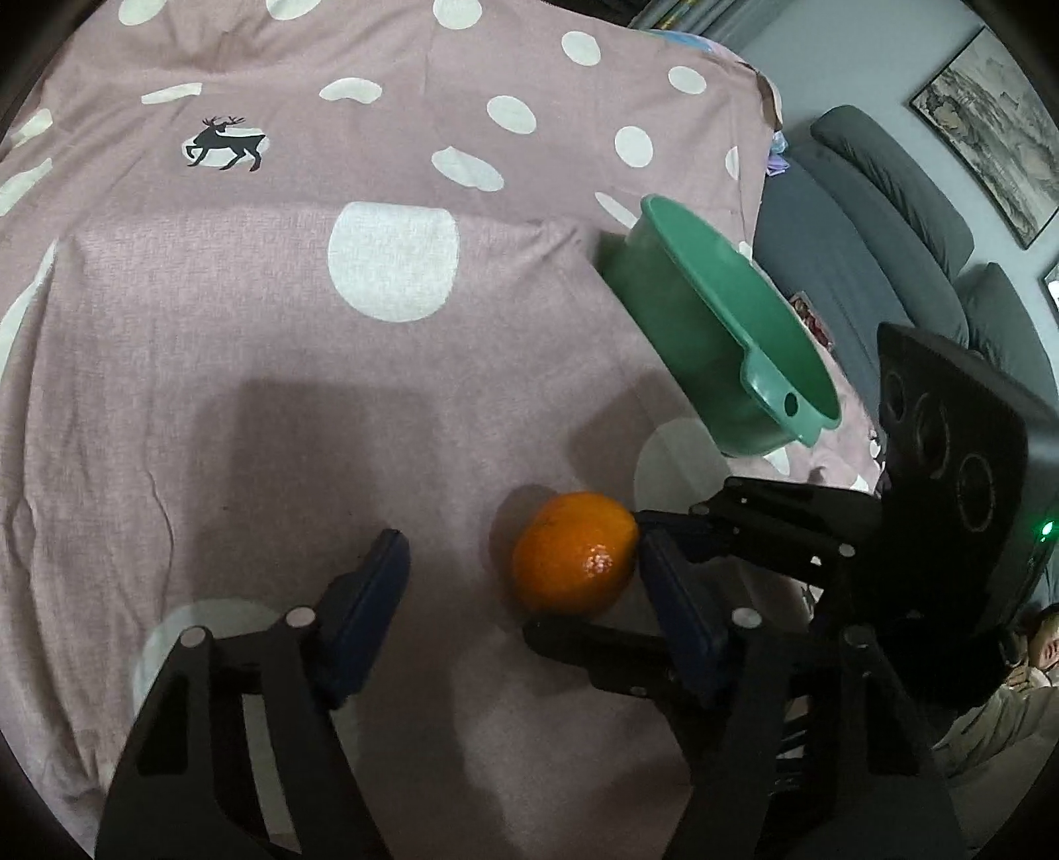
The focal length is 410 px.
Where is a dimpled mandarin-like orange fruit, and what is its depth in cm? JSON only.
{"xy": [571, 562], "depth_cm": 11.3}
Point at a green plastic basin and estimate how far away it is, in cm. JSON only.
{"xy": [752, 371], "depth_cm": 16.6}
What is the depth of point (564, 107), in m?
0.42
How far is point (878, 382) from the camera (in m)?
0.59
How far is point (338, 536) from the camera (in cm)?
11.4
